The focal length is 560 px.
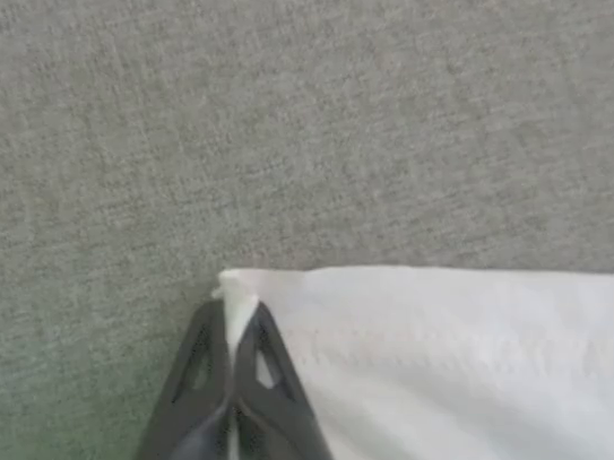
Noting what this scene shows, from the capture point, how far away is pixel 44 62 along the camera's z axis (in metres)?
0.094

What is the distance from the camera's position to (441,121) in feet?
0.344

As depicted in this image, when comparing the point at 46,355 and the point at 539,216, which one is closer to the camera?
the point at 46,355

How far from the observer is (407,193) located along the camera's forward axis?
0.102 m

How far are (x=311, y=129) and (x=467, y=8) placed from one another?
37 millimetres

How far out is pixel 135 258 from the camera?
0.091 metres

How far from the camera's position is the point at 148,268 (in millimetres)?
91

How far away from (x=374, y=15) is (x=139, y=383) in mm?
78

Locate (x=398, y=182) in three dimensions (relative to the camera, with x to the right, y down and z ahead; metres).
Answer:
(0.016, -0.008, 0.102)

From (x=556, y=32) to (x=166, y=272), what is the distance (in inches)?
3.30

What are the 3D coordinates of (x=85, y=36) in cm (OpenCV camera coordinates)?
(-4.0, -3.5, 9.7)

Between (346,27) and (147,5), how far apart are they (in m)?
0.036

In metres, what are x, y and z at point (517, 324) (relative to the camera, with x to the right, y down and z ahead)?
(0.038, 0.018, 0.107)

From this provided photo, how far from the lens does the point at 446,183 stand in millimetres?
103

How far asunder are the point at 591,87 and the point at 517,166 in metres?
0.021

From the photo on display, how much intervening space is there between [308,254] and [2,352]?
2.16 inches

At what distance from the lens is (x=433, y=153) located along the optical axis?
0.104 meters

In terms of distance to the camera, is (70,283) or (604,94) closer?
(70,283)

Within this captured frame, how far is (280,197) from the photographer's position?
9.7cm

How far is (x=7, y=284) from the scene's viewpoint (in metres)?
0.086
